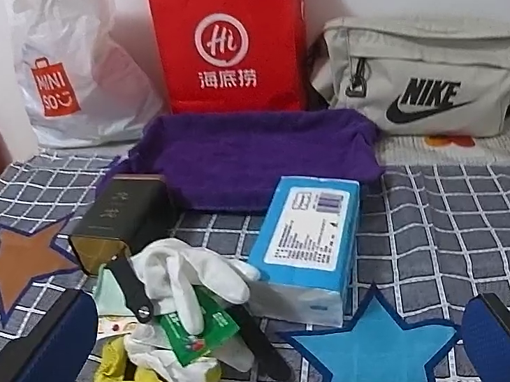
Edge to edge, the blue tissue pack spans 9.5 centimeters.
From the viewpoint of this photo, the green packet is 31.4 centimeters away.
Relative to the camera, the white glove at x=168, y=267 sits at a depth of 34.0 centimeters.
